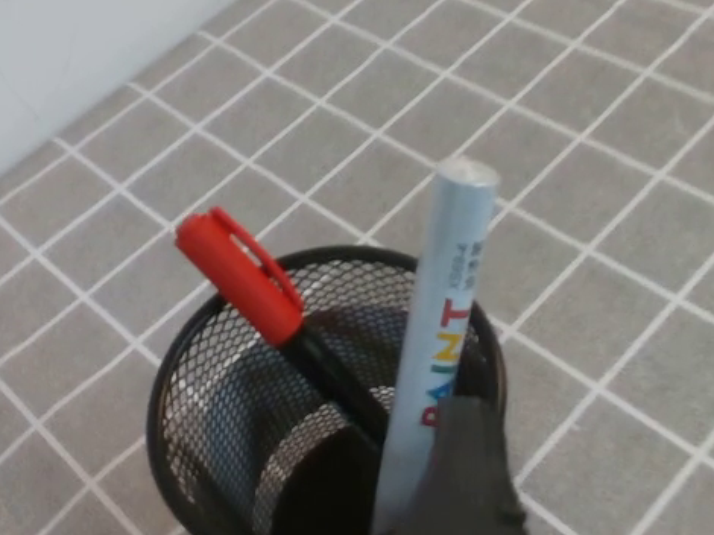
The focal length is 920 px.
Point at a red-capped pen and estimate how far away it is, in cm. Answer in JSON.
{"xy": [237, 275], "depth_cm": 24.1}
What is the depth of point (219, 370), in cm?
26.1
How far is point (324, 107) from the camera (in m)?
0.451
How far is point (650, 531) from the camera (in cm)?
29.3
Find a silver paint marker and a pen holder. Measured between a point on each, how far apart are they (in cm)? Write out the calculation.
Silver paint marker: pixel (438, 338), depth: about 22.4 cm
Pen holder: pixel (196, 415), depth: about 25.3 cm
Gap across the image: about 6.8 cm
Depth gap = 25.3 - 22.4 = 2.9 cm
Distance = sqrt(gap across the image^2 + depth gap^2) = sqrt(6.8^2 + 2.9^2) = 7.4 cm
